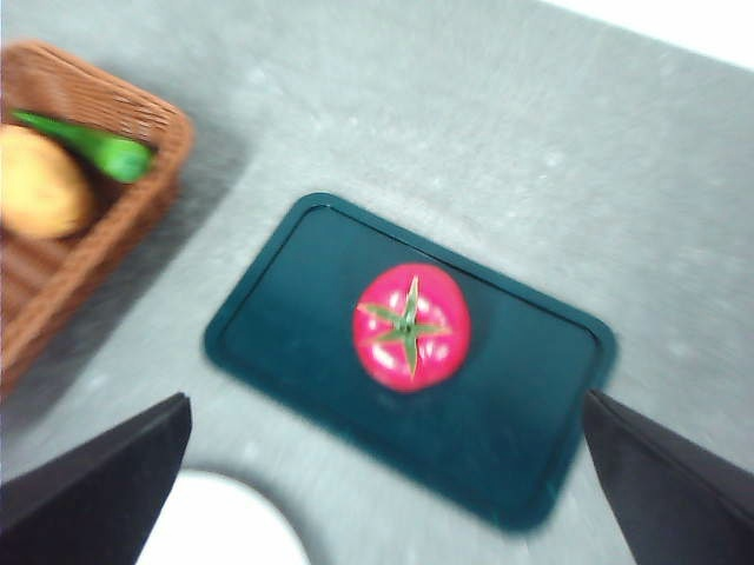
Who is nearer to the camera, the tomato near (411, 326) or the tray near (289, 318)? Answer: tomato
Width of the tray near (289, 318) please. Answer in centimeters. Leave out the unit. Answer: 15
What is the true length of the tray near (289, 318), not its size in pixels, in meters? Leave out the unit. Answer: 0.26
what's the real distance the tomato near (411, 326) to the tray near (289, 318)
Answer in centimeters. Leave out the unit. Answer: 12
